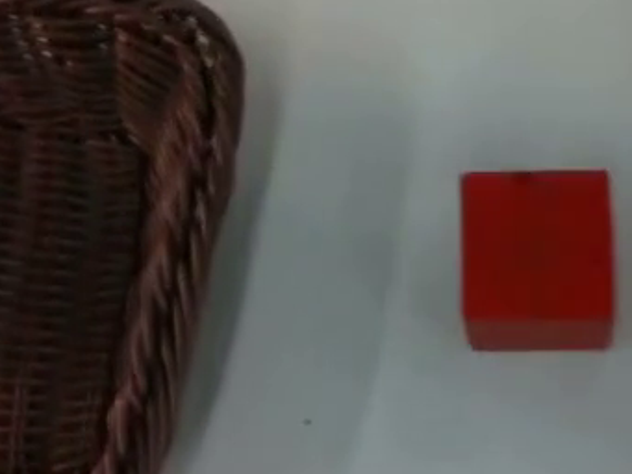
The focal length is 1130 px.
How wide is the red cube at (536, 258), so I know how far to open the claw? -> 48 mm.
Estimate the distance from the camera to the red cube at (536, 258). -> 355 mm.
